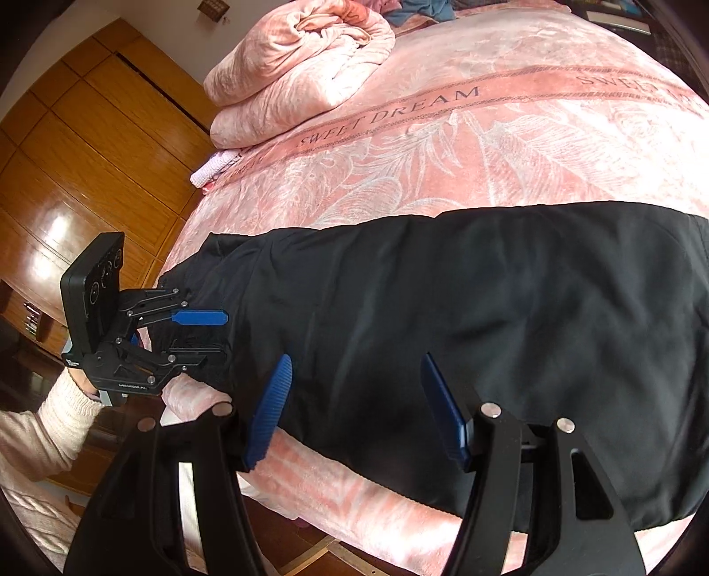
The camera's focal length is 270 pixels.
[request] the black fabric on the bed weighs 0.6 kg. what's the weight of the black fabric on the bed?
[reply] 0.6 kg
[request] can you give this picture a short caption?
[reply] a black cloth is laid out on a pink bed, with grippers reaching in toward it.
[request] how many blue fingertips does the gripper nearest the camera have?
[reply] the nearest gripper has two blue fingertips.
[request] Determine the distance from the rolled pink quilt @ (301, 66) to the spot at pixel (127, 233).
[reply] 175.7 centimeters
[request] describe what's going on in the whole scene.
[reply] a large black piece of fabric is spread across a bed with a pink leafy-patterned cover, and a rolled-up pink quilt sits further back. a gripper held by someone in a cream sleeve is at the left end of the fabric, while another gripper's blue-tipped fingers show in the foreground. shiny wooden cabinet doors are off to the left.
